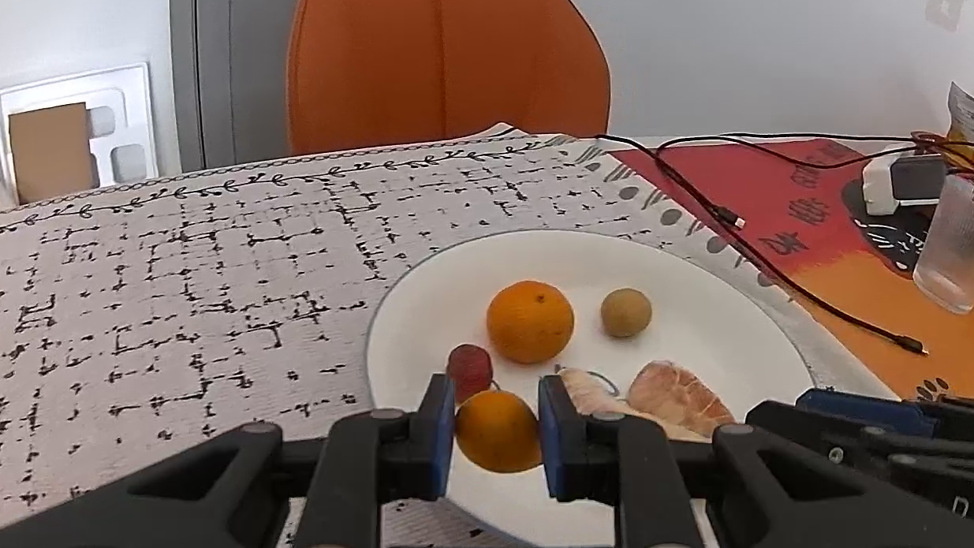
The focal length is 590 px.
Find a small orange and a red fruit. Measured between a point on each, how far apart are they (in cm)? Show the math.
Small orange: pixel (529, 316), depth ≈ 26.8 cm
Red fruit: pixel (468, 366), depth ≈ 25.0 cm
Gap in the image plane ≈ 3.4 cm
Depth gap = 26.8 − 25.0 = 1.8 cm
Straight-line distance = √(gap in the image plane² + depth gap²) = √(3.4² + 1.8²) = 3.8 cm
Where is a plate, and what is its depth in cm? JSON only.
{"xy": [704, 327], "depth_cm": 30.0}
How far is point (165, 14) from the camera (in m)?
1.264
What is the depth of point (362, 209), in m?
0.387
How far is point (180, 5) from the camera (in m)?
1.264
